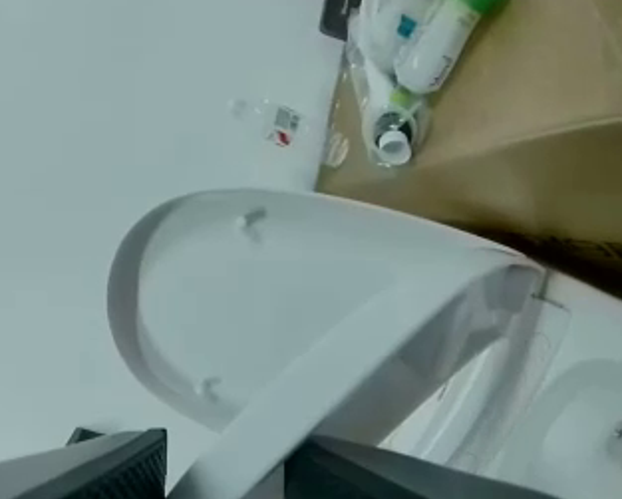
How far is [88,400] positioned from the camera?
0.543 metres

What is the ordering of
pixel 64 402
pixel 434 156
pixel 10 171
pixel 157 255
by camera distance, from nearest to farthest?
pixel 434 156 < pixel 157 255 < pixel 10 171 < pixel 64 402

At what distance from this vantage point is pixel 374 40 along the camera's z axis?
1.196 ft

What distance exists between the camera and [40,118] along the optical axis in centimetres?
46.2

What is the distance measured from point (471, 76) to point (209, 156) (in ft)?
1.564

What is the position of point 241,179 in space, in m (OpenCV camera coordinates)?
(-0.140, -0.147, 0.612)

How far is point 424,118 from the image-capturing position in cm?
33.5

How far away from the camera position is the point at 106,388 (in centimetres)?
55.7

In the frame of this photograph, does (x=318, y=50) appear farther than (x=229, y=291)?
Yes

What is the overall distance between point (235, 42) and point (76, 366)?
826 millimetres

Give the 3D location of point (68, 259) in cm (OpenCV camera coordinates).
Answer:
(-51.2, 0.9, 50.9)

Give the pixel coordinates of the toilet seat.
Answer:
[370, 348]

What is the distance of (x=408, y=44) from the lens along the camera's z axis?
0.310 meters

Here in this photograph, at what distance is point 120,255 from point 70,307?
344 millimetres

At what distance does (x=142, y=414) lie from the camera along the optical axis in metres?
0.590

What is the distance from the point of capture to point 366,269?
0.397 m

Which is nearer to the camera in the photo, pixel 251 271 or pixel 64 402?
pixel 251 271

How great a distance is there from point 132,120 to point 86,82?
0.469ft
